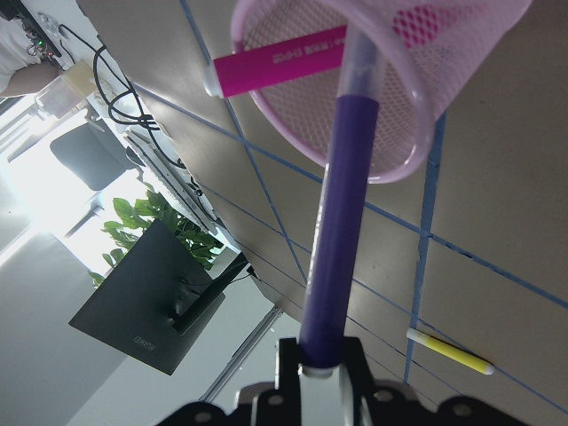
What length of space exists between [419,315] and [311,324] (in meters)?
0.467

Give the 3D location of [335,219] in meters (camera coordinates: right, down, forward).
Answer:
(0.017, 0.002, 0.139)

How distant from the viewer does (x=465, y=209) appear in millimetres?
319

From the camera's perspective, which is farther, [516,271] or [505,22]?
[516,271]

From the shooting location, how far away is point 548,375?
1.458 feet

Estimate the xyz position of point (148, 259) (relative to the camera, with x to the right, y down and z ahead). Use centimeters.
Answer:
(-36.1, 11.8, 108.0)

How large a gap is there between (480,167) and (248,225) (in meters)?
0.571

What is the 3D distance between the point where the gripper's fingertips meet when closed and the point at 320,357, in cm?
2.0

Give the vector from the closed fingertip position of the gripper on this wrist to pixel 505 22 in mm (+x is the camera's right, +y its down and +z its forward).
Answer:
(77, -136, 8)

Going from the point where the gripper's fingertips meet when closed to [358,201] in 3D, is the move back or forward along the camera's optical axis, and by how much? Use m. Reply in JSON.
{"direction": "back", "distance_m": 0.021}

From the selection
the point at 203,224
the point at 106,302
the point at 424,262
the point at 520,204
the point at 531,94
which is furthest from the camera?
the point at 203,224

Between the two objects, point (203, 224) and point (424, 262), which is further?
point (203, 224)

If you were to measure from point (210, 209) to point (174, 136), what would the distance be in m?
0.627

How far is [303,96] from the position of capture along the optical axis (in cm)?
19.9

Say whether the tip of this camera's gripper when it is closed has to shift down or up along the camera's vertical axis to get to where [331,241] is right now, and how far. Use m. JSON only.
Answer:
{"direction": "up", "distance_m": 0.048}

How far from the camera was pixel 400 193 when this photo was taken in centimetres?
36.1

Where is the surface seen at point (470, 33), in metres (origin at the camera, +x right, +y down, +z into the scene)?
(0.069, -0.068, 0.154)

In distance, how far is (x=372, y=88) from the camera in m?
0.135

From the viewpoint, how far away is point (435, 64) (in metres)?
0.148

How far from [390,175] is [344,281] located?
5.0 centimetres

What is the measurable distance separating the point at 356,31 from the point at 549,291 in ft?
0.972

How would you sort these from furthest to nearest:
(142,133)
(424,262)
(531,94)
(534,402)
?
(142,133) > (534,402) > (424,262) > (531,94)

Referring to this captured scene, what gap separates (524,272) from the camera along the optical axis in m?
0.329

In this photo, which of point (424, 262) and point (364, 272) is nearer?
point (424, 262)

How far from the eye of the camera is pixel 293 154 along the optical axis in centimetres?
44.2

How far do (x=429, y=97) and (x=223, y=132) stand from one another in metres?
0.419

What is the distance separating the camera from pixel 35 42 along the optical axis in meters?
1.049
